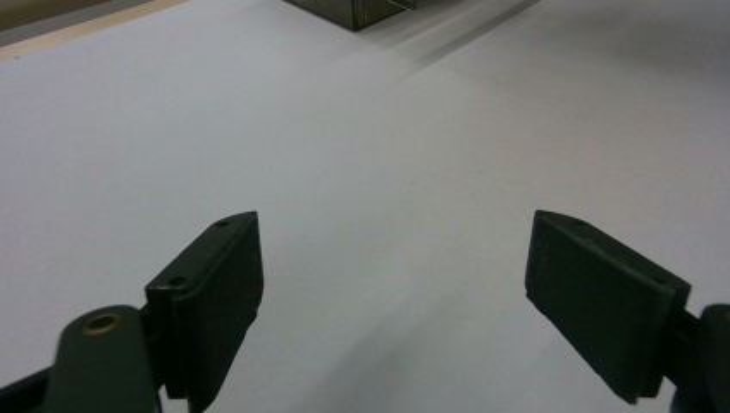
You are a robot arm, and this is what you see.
- Which has the lower depth value, the spot at pixel 293,119 or the spot at pixel 350,396?
a. the spot at pixel 350,396 b. the spot at pixel 293,119
- a
- what is distance between the spot at pixel 632,141 and the spot at pixel 350,396
a. 223 millimetres b. 361 millimetres
- a
- The spot at pixel 632,141: more than 310 millimetres from the lens or not?
a. Yes b. No
- b
- Is it the case that the spot at pixel 696,298 is closer to the camera than the spot at pixel 541,388?
a. Yes b. No
- b
